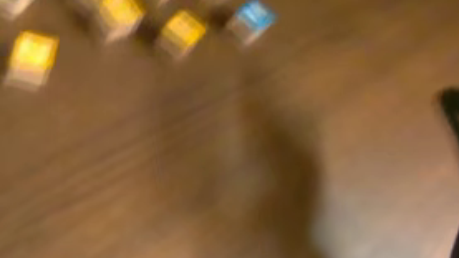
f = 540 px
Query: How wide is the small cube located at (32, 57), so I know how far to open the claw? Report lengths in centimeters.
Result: approximately 3.4 centimeters
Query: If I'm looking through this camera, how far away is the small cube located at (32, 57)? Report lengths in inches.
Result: approximately 17.8 inches
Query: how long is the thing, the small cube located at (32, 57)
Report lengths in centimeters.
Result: approximately 4.9 centimeters
